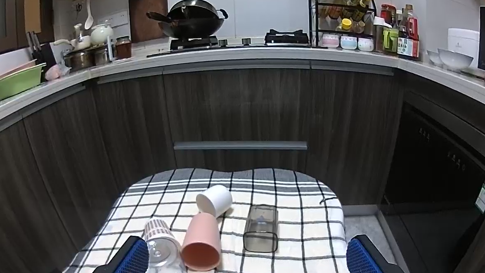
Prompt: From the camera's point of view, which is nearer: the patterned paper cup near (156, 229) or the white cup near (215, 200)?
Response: Closer: the patterned paper cup

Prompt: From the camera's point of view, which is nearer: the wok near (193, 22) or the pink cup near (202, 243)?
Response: Closer: the pink cup

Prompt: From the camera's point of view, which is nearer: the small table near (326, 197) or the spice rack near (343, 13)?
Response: Closer: the small table

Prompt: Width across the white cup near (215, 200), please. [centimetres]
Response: 8.3 cm wide.

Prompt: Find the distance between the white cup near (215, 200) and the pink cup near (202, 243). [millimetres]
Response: Around 142 mm, point to point.

